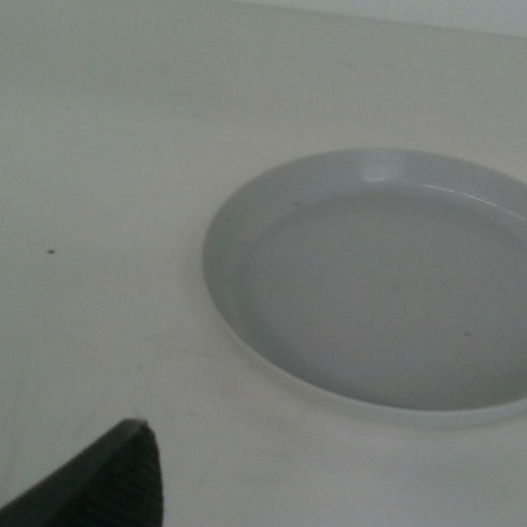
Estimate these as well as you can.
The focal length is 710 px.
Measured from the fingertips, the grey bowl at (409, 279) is 22 cm away.
